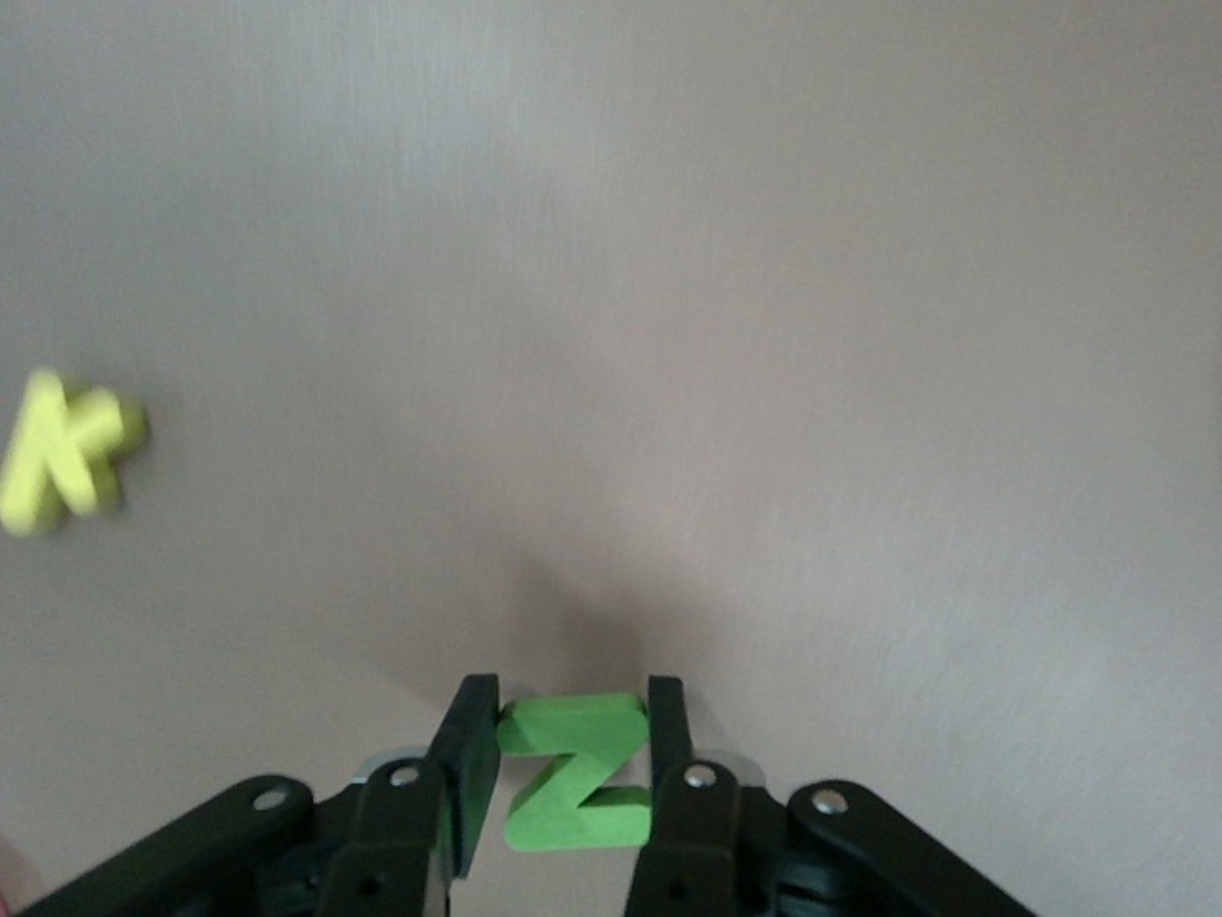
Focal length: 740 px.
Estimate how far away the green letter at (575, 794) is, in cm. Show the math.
Real size ≈ 3.2 cm
Edges: (571, 697), (578, 848)
Apparent size = √((578 - 571)² + (848 - 697)²) = 151 px
Distance from the camera = focal length · real size / apparent size = 740 · 3.2 / 151 = 15.7 cm
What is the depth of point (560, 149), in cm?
16.4
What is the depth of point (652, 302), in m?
0.165
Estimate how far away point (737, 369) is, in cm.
16.5
